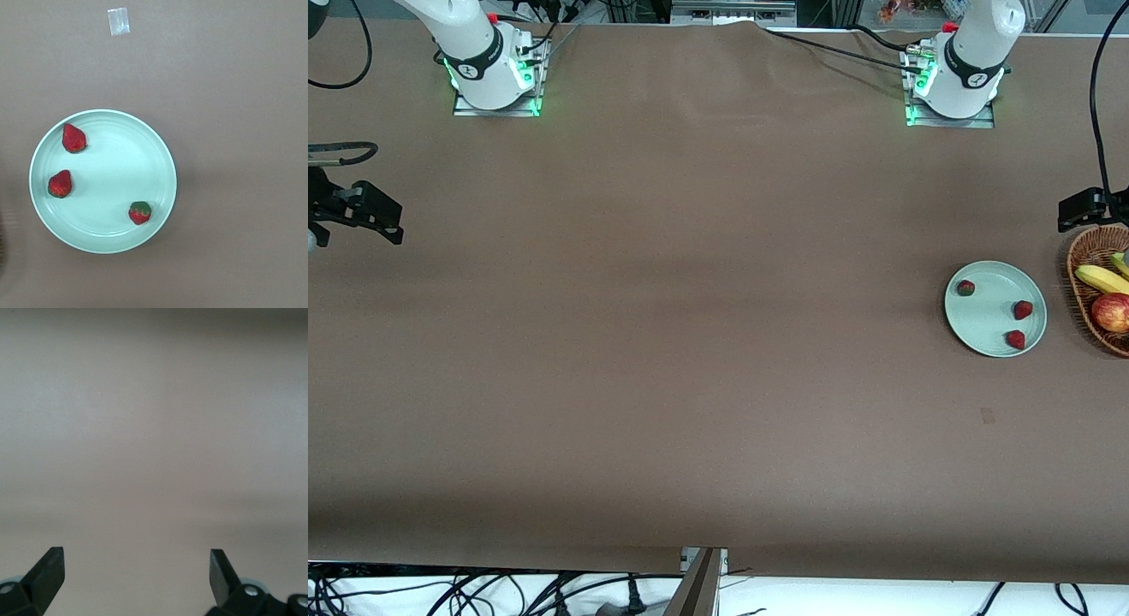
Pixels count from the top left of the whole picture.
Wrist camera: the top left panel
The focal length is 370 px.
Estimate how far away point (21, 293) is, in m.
0.570
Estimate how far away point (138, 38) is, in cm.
46.4
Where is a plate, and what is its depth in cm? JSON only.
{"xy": [107, 166], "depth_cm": 50.7}
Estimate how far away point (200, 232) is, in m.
0.535
